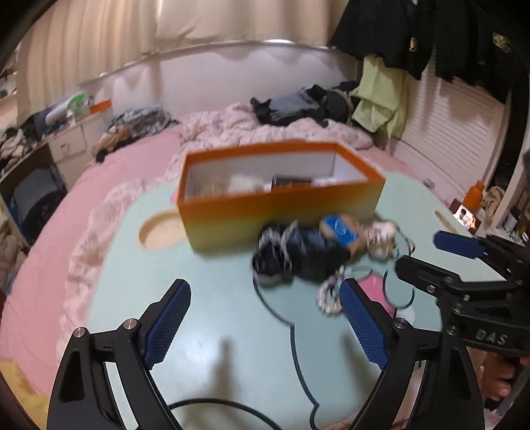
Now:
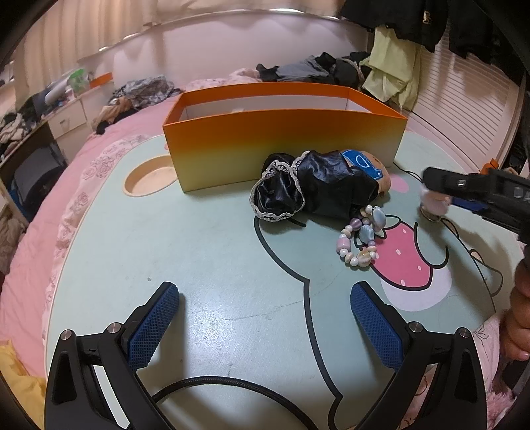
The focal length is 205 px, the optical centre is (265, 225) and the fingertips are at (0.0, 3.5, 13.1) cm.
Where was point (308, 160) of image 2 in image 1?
[295, 235]
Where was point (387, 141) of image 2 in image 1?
[366, 201]
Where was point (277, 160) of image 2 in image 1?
[270, 234]
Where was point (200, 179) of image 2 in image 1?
[207, 242]
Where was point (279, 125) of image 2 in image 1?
[272, 204]
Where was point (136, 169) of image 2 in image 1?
[147, 221]
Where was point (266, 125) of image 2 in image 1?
[262, 205]
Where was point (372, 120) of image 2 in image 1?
[352, 189]
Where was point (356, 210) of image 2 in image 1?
[332, 271]
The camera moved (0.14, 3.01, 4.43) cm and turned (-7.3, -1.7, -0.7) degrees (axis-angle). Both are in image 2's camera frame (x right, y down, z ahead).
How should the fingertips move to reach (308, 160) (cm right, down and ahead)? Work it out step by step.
Same point in image 1: (295, 235)
Lens distortion: too large to triangulate
Depth by eye: about 13.2 cm
Right of the camera: about 3.0 cm
Down from the camera: about -4.4 cm
Offset = (right, down, depth) - fingertips = (3.0, -4.4, 13.2) - (0.0, 3.5, 13.1) = (3.0, -7.9, 0.1) cm
If I closed now, would that point be between the fingertips? no
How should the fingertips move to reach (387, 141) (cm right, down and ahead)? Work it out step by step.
Same point in image 1: (366, 201)
Lens distortion: too large to triangulate
Depth by eye: about 17.3 cm
Right of the camera: about 12.8 cm
Down from the camera: about -8.7 cm
Offset = (right, down, depth) - fingertips = (12.8, -8.7, 17.3) - (0.0, 3.5, 13.1) = (12.8, -12.2, 4.2) cm
If I closed now, would that point be between the fingertips? no
